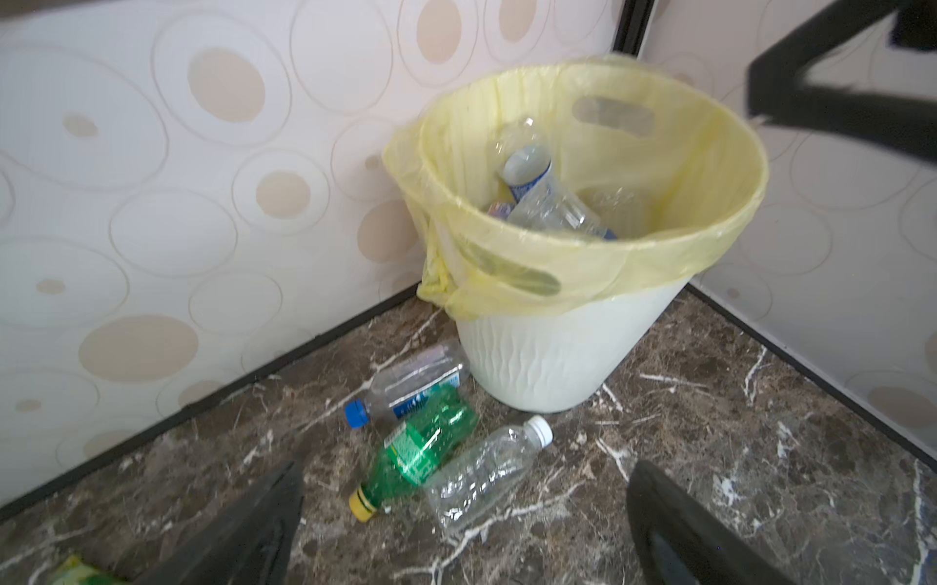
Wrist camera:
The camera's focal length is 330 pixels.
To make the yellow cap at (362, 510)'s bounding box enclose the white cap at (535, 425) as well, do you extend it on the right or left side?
right
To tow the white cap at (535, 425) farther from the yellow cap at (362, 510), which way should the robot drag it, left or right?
right
